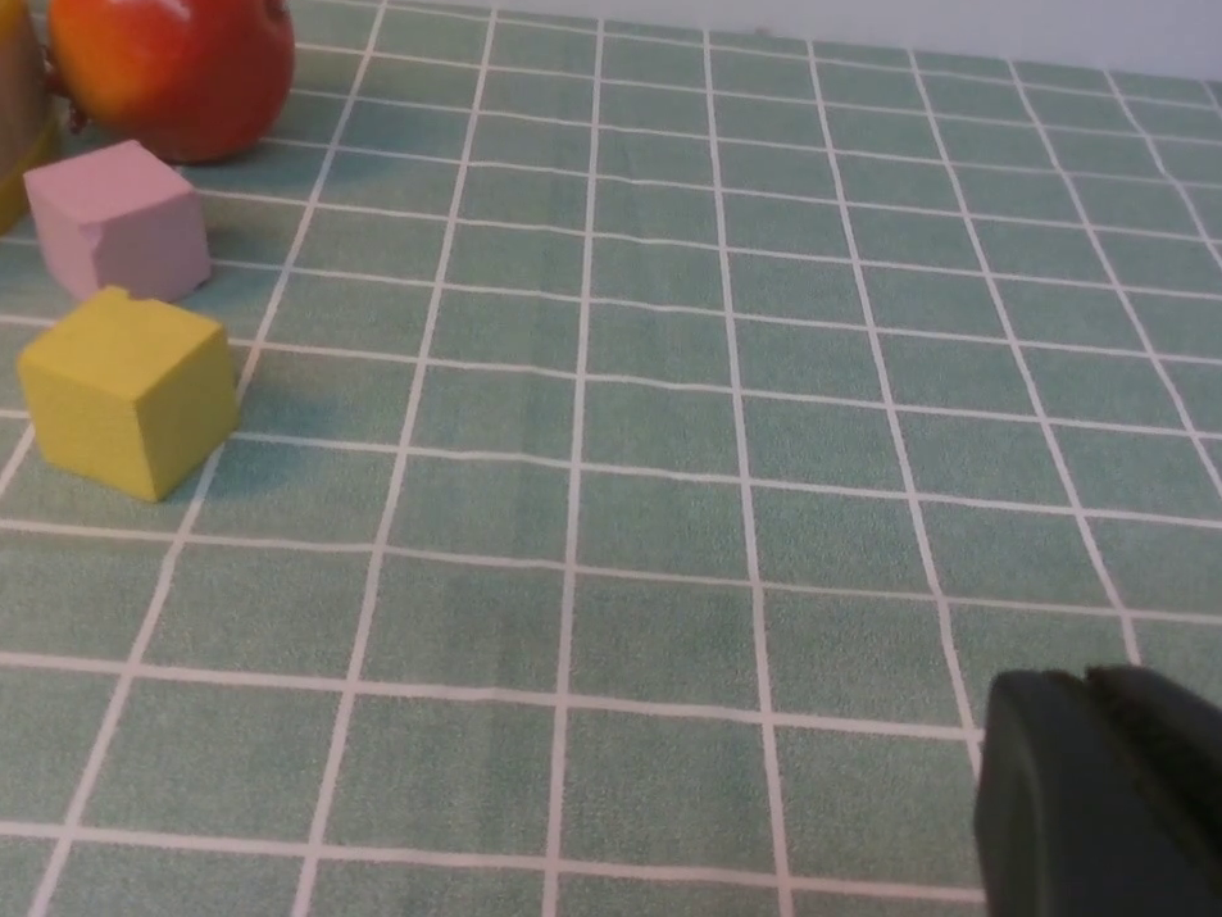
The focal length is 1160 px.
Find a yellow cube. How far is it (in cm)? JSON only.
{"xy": [125, 370], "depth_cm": 28.1}
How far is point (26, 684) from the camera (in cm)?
25.6
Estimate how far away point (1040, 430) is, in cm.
35.7
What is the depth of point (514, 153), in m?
0.447
